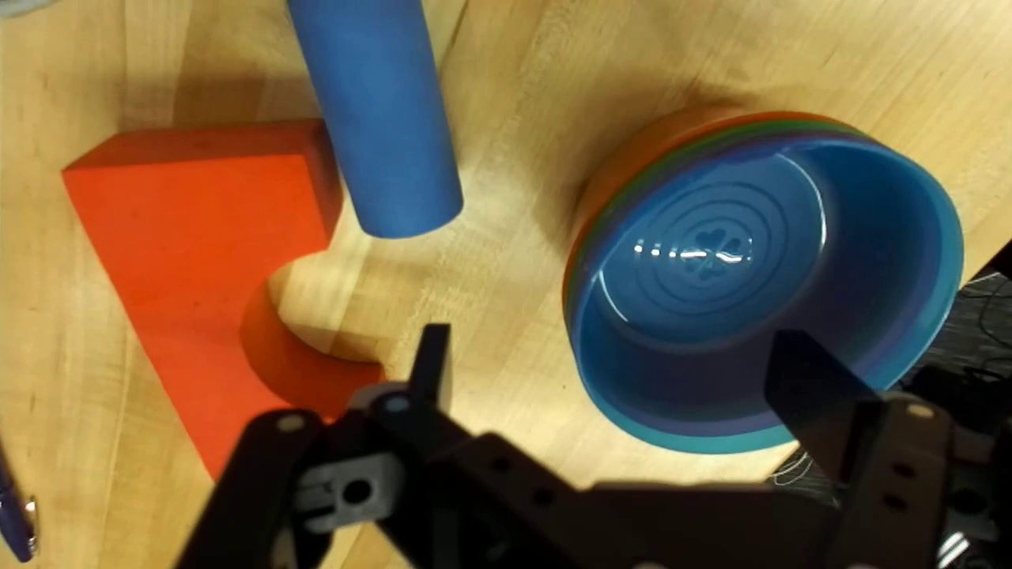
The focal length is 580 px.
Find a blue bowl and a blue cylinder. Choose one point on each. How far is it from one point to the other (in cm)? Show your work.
Blue bowl: at (795, 235), depth ≈ 22.0 cm
Blue cylinder: at (364, 36), depth ≈ 16.2 cm
Difference across the image ≈ 15.7 cm
Depth difference = 22.0 - 16.2 = 5.8 cm
Total distance = sqrt(difference across the image^2 + depth difference^2) = sqrt(15.7^2 + 5.8^2) = 16.7 cm
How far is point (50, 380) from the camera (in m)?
0.271
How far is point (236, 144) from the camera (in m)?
0.190
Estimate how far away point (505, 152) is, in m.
0.221
